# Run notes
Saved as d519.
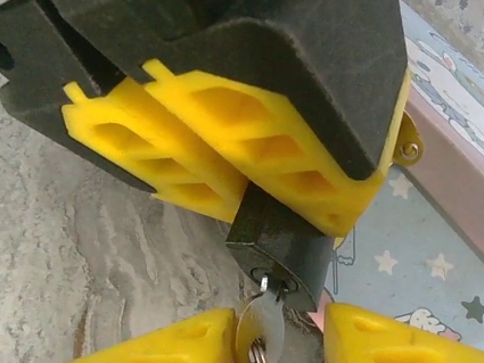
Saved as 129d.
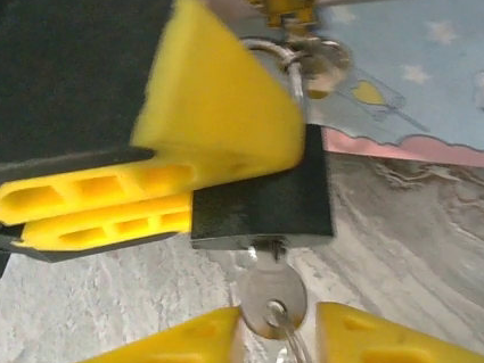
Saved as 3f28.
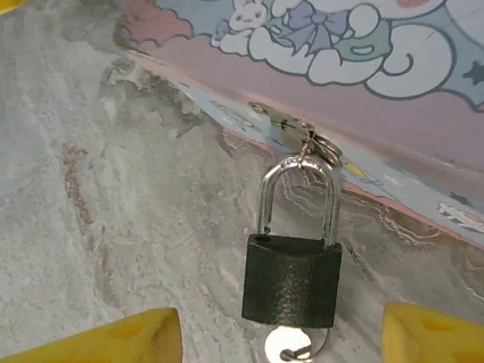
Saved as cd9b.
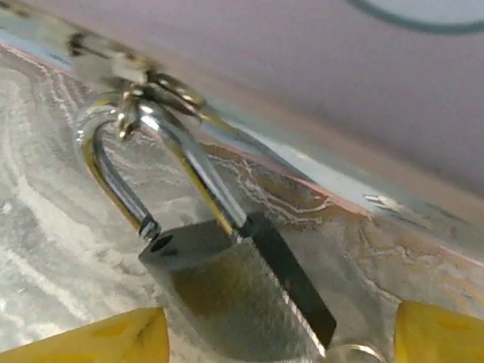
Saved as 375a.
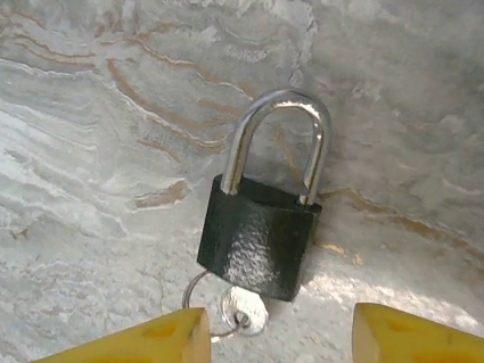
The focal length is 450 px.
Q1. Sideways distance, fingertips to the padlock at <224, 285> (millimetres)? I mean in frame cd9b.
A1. 11mm to the left

